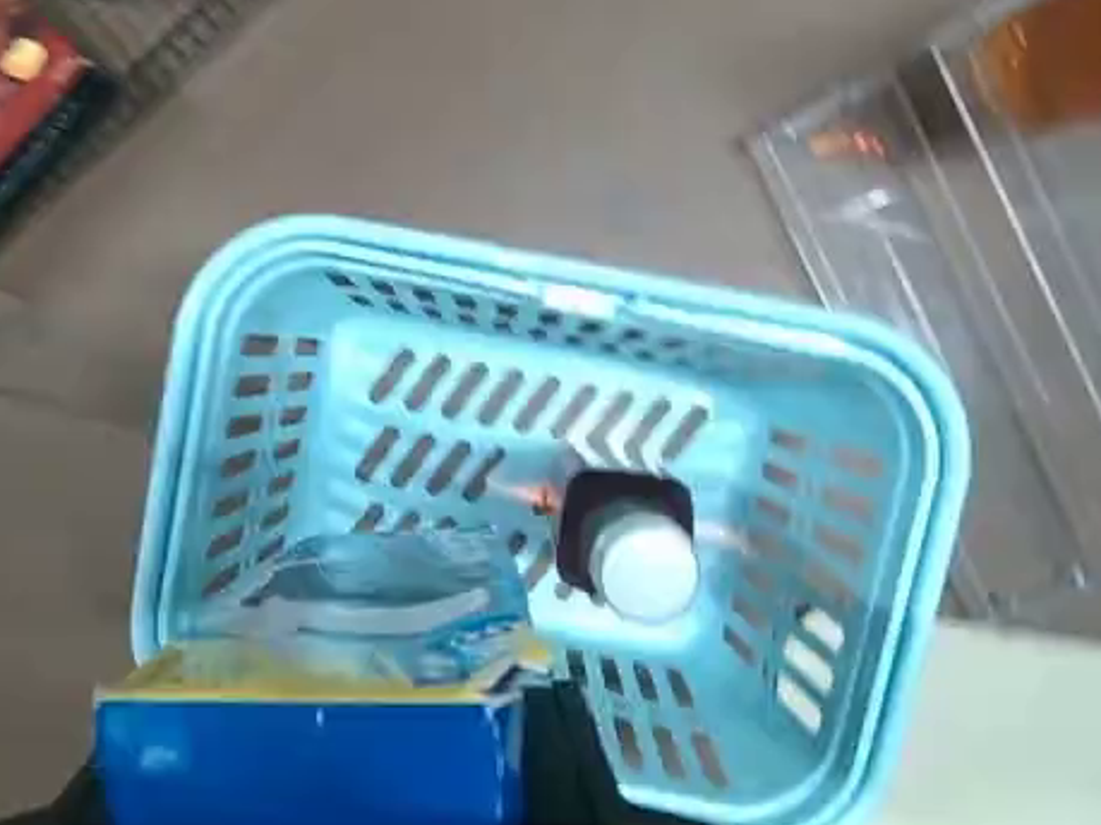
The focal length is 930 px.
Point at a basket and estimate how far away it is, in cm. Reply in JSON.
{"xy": [382, 377], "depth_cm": 55.0}
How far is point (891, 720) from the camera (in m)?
0.370
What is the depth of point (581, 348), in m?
0.535
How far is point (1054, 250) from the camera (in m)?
0.517
